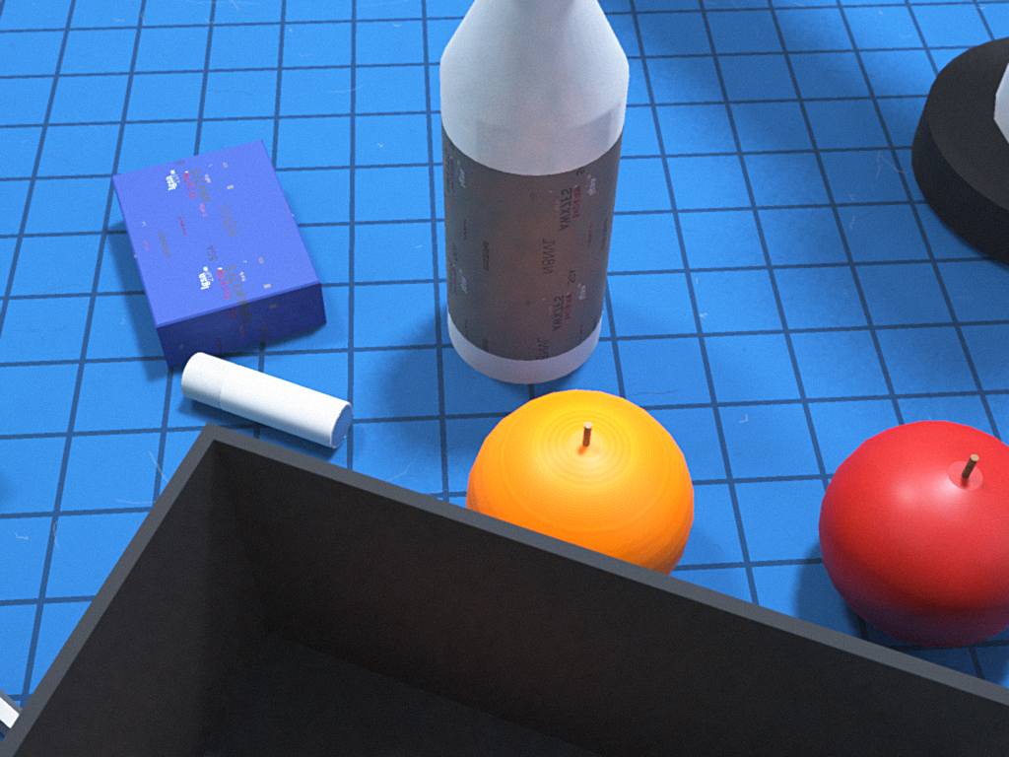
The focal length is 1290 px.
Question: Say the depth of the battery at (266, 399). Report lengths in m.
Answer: 0.489

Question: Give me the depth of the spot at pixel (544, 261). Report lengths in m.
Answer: 0.460

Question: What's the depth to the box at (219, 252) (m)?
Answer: 0.522

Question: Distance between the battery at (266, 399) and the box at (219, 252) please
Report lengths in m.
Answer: 0.072

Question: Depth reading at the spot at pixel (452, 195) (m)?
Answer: 0.457

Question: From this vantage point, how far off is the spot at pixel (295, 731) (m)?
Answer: 0.423

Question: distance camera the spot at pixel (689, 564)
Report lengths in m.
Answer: 0.467

